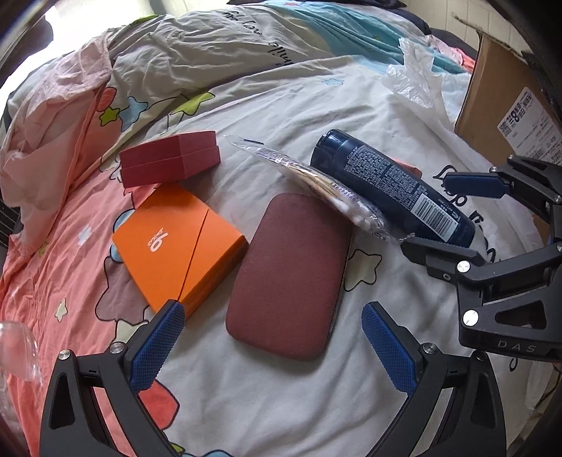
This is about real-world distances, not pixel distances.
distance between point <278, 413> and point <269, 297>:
3 inches
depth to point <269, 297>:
5 inches
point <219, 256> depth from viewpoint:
5 inches
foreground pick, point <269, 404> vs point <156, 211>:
point <269, 404>
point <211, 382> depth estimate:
4 inches
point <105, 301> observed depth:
6 inches
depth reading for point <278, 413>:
4 inches
